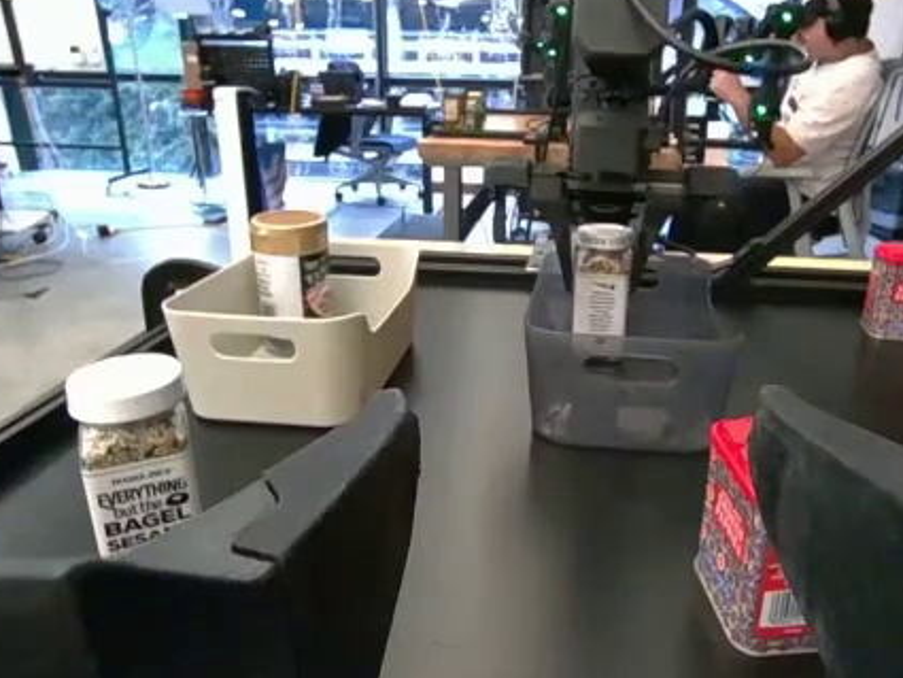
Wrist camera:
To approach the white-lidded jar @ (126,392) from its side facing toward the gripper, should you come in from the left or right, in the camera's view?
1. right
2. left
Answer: 1.
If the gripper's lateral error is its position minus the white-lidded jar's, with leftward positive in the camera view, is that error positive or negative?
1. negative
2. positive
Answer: 1.
